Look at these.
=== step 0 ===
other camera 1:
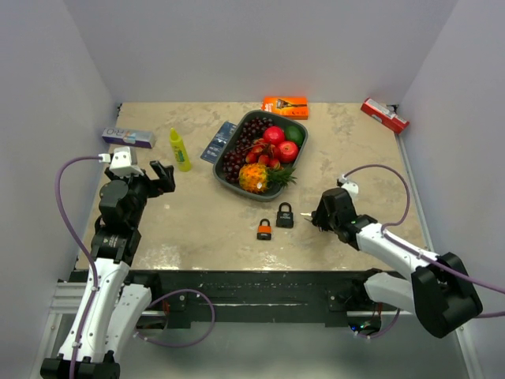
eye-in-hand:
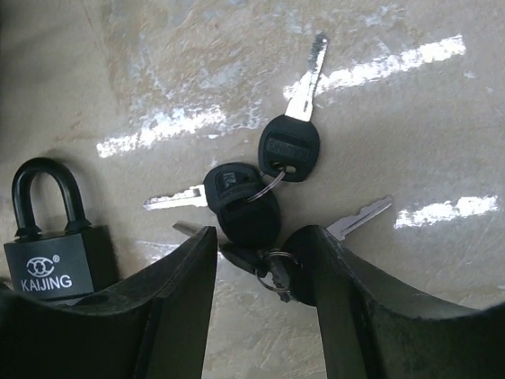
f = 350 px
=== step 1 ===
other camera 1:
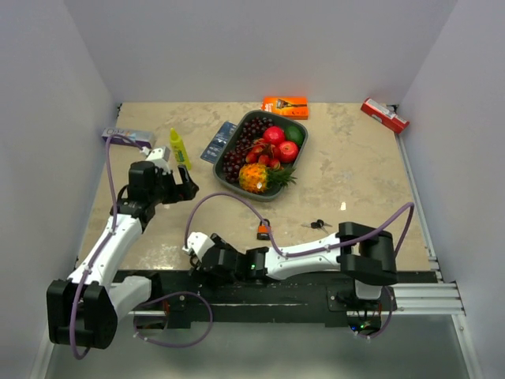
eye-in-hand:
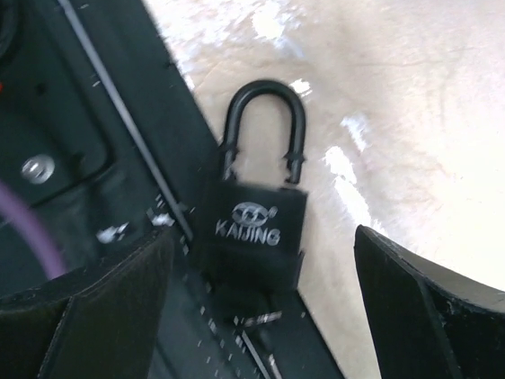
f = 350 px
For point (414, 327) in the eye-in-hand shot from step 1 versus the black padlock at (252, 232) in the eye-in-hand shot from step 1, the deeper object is the black padlock at (252, 232) in the eye-in-hand shot from step 1.
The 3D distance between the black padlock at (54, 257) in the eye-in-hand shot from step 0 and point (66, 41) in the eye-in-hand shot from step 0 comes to 10.8 cm.
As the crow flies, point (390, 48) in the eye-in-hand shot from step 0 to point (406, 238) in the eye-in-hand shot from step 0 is 8.1 cm.
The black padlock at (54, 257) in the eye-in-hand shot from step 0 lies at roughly 17.6 cm from the camera.
